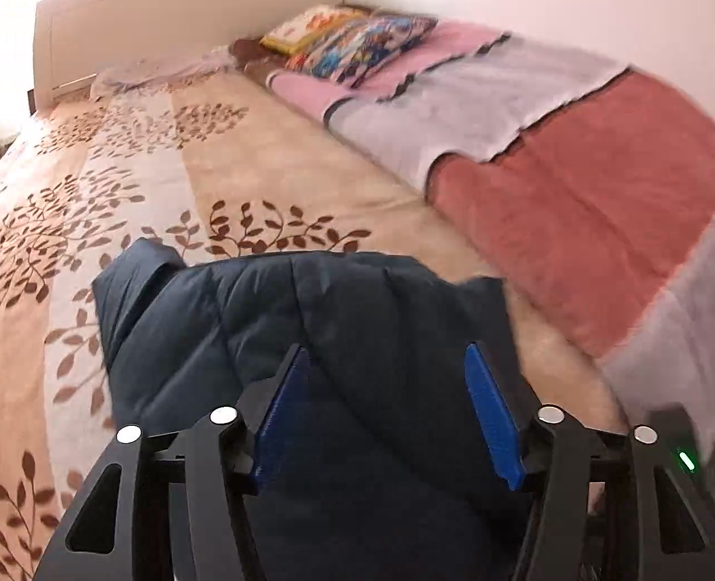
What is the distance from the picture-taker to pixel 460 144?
56.5 centimetres

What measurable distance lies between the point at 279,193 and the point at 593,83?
713 mm

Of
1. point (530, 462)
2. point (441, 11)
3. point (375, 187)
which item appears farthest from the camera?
point (441, 11)

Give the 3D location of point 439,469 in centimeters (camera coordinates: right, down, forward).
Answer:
(4.0, 9.3, 15.5)

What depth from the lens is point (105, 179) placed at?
506 mm

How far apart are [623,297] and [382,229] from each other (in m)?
0.341

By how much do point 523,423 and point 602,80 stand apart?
33.15 inches

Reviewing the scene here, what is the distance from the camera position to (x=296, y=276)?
19.5 cm

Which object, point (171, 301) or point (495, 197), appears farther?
point (495, 197)

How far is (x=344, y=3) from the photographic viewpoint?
4.767ft

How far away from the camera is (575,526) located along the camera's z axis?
0.130 feet

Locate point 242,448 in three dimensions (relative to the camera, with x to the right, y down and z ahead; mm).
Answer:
(-27, 36, 69)

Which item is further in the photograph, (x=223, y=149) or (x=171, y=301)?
(x=223, y=149)

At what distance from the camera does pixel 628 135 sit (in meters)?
0.438

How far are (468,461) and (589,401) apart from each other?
245mm

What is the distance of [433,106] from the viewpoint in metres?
0.649

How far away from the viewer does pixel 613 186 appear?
1.372ft

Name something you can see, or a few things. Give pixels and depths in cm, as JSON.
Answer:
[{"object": "dark navy puffer jacket", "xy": [348, 335], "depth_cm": 18.2}, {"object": "beige leaf-print bedspread", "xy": [112, 200], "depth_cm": 46.0}, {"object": "headboard", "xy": [168, 15], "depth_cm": 103.5}]
